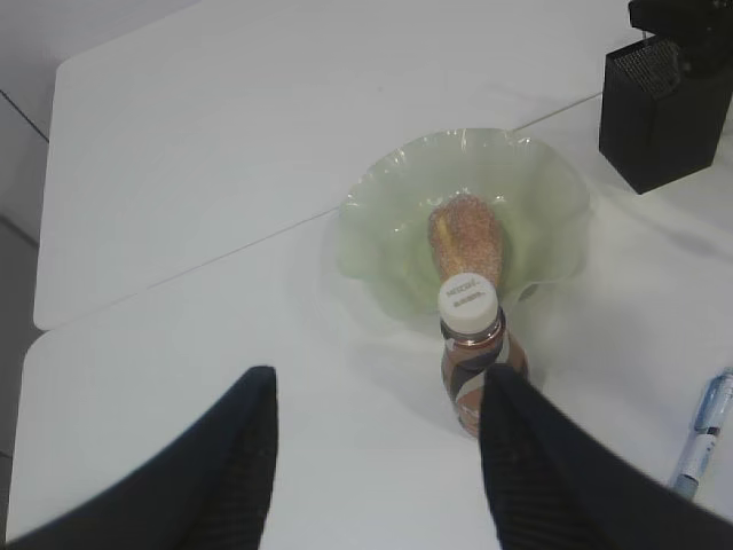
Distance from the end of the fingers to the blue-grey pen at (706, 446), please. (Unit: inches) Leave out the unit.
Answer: 13.6
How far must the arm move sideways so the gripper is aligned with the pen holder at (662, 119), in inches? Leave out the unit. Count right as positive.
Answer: +8.9
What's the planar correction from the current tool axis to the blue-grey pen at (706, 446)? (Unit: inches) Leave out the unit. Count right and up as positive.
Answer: +8.6, -6.9
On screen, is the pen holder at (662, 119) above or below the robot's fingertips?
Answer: above
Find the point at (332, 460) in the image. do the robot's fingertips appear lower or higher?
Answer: higher
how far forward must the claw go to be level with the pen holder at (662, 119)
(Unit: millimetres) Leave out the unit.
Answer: 355
